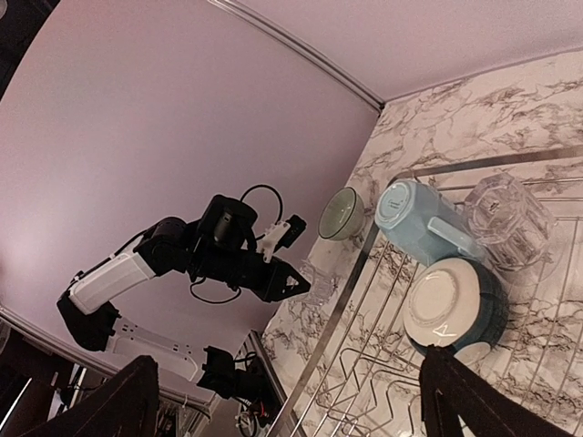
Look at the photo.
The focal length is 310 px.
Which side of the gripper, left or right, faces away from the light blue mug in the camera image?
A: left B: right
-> A
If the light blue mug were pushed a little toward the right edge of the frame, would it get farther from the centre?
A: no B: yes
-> B
